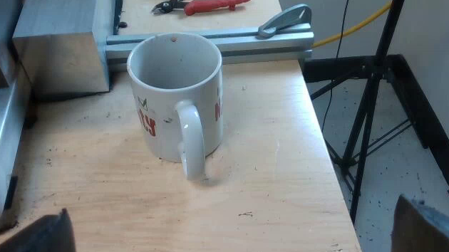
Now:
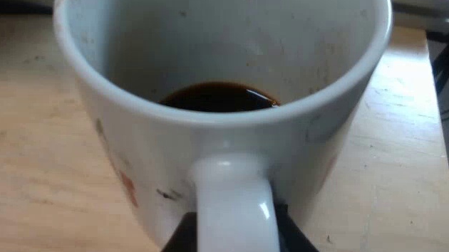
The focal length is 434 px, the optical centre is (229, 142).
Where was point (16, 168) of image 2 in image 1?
[86, 169]
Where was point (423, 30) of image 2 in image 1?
[297, 60]
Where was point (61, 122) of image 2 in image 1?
[104, 145]
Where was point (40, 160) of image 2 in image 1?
[97, 163]
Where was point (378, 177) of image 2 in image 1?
[277, 136]
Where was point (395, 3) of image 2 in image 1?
[273, 49]
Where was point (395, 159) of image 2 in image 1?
[286, 126]
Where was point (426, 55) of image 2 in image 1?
[298, 72]
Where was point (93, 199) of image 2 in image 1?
[128, 175]
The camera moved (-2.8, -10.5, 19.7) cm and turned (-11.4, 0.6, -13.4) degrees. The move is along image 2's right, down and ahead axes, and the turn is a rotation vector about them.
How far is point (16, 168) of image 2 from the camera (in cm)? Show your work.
Same point in image 1: (86, 169)
Lens distortion: small
Corrected for the turn = (86, 169) rotated by (11.4, -0.6, 13.4) degrees = (87, 48)
Disparity in y = 48 - 168 = -120 px
Pixels from centre = 48 - 142 = -94 px
Depth = (focal length * move down - pixels from centre * move ahead) / disparity = (434 * (-10.5) - (-94) * 19.7) / (-120) = (-4557 - (-1851.8)) / (-120) = -2705.2 / (-120) = 22.5 cm
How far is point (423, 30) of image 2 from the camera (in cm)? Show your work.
Same point in image 1: (297, 60)
Lens distortion: small
Corrected for the turn = (297, 60) rotated by (11.4, -0.6, 13.4) degrees = (325, -14)
Disparity in x = 325 - 423 = -98 px
Pixels from centre = 325 - 229 = 96 px
Depth = (focal length * move right - pixels from centre * move ahead) / disparity = (434 * (-2.8) - 96 * 19.7) / (-98) = (-1215.2 - 1891.2) / (-98) = -3106.4 / (-98) = 31.7 cm
